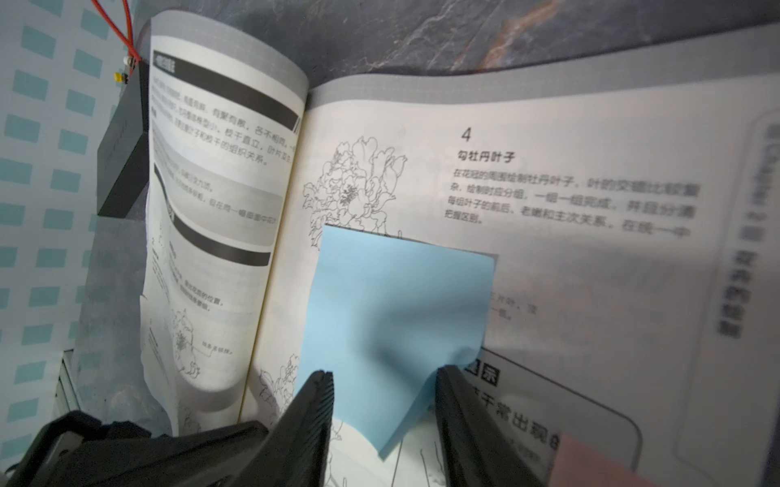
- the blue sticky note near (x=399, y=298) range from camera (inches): 4.3
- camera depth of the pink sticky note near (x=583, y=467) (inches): 3.1
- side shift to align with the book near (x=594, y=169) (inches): 2.4 to the right
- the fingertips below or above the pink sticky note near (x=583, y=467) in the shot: above
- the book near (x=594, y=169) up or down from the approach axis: up
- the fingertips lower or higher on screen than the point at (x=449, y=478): higher
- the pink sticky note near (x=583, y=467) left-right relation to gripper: right
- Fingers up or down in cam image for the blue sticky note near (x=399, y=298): up
